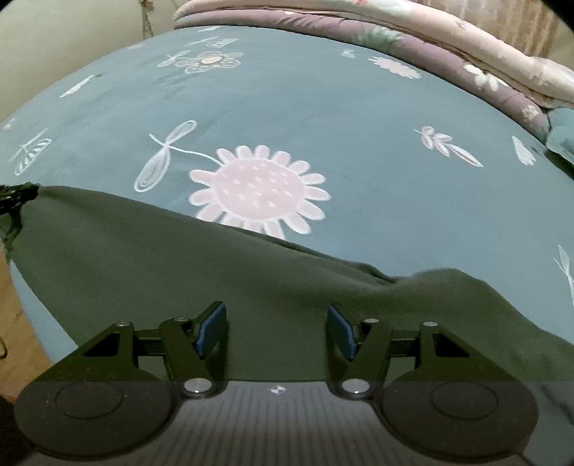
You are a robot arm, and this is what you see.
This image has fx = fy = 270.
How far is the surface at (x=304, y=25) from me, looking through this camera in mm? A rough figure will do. About 686 mm
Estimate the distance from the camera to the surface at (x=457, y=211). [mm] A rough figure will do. About 257 mm
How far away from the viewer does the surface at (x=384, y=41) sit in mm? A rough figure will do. About 592 mm
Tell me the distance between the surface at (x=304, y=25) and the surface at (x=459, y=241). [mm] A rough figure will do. About 887 mm
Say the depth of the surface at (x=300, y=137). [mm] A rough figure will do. About 319 mm
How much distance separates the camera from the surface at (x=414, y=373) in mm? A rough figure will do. About 61 mm
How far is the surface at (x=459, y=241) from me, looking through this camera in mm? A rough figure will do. About 234 mm
